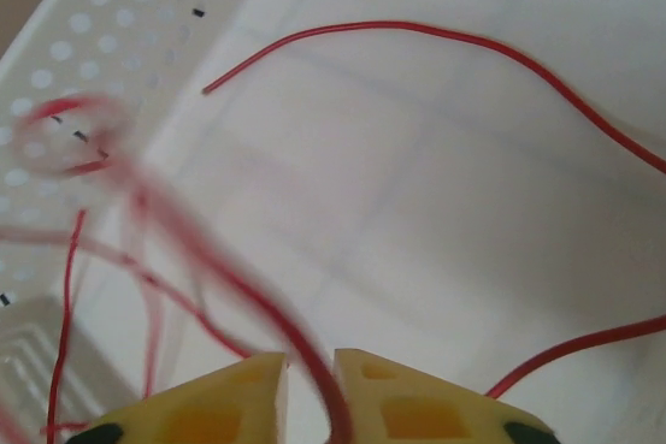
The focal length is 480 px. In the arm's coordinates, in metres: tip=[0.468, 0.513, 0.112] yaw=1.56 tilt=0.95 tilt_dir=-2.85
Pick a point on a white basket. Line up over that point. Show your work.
White basket: at (452, 228)
Where the gripper would land: (406, 390)
Offset right in the image ~ 0.023 m
Offset up in the image ~ 0.055 m
Image right, in the arm's axes = (cos(yaw), sin(yaw)) = (cos(1.56), sin(1.56)) = (0.011, 1.000)
Image up, in the arm's axes = (-sin(yaw), cos(yaw)) = (-1.000, 0.011)
Move = offset right * image right + offset up * image up = 0.023 * (0.011, 1.000) + 0.055 * (-1.000, 0.011) = (-0.055, 0.024) m
New position = tip + move = (0.468, 0.513) + (-0.055, 0.024) = (0.413, 0.537) m
Distance to move = sqrt((-0.055)**2 + 0.024**2) = 0.060 m
Already lined up (within 0.02 m)? 0.060 >= 0.02, so no
